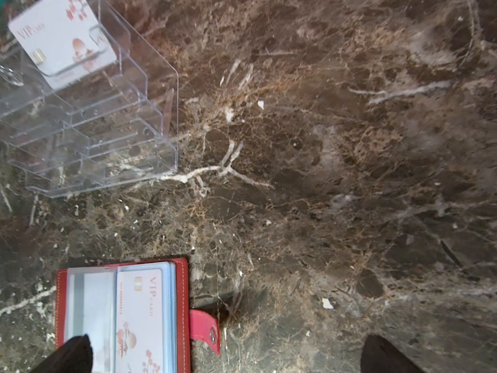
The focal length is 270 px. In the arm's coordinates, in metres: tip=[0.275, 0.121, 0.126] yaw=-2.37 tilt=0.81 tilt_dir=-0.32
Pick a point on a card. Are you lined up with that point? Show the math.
Card: at (139, 365)
Where the gripper would land if it went straight down: (295, 304)
Offset right in the picture ≈ -0.136 m
Offset up in the picture ≈ -0.056 m
Picture right, in the arm's axes = (cos(yaw), sin(yaw)) = (cos(-2.37), sin(-2.37)) = (-0.717, -0.697)
Picture up, in the arm's axes = (-sin(yaw), cos(yaw)) = (0.697, -0.717)
Move = offset right × picture right + offset up × picture up = -0.136 × (-0.717, -0.697) + (-0.056) × (0.697, -0.717) = (0.058, 0.135) m
Goal = tip + move = (0.275, 0.121) + (0.058, 0.135) = (0.333, 0.256) m
Length of the move = √(0.058² + 0.135²) = 0.147 m
Lined up (within 0.02 m)? 0.147 ≥ 0.02, so no
